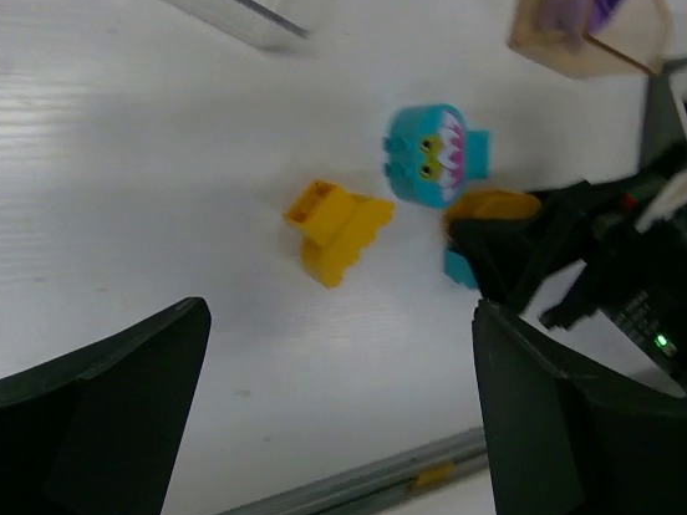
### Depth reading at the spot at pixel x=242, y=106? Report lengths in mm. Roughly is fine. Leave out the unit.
268

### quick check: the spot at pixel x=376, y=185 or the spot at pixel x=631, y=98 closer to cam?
spot at pixel x=376, y=185

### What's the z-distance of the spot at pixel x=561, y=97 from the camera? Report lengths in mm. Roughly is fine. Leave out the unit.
371

